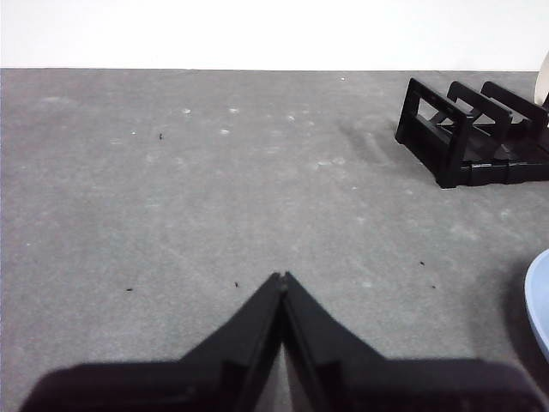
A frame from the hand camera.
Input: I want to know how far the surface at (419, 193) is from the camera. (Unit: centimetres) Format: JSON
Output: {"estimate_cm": 39.0}
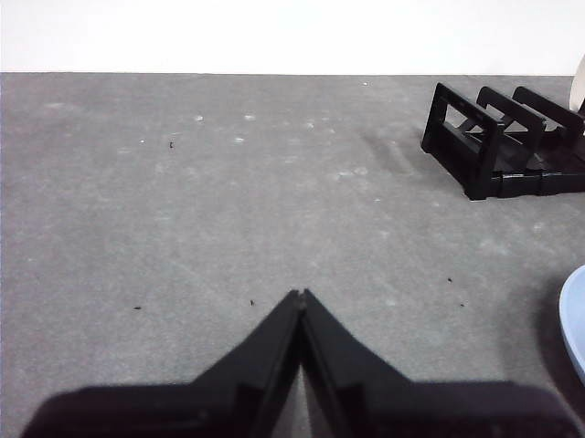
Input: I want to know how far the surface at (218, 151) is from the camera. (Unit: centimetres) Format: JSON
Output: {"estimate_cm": 45.7}
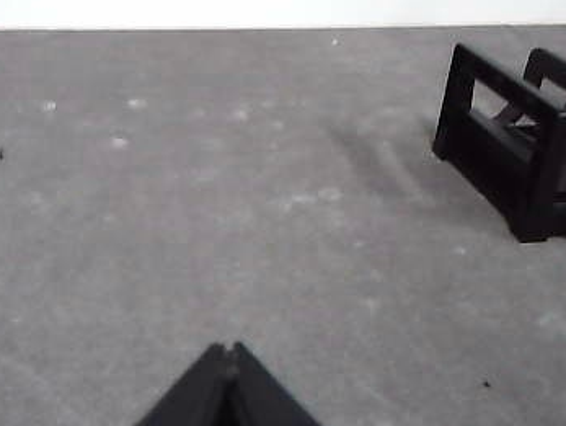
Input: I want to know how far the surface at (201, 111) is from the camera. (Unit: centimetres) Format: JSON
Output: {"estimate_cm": 55.6}
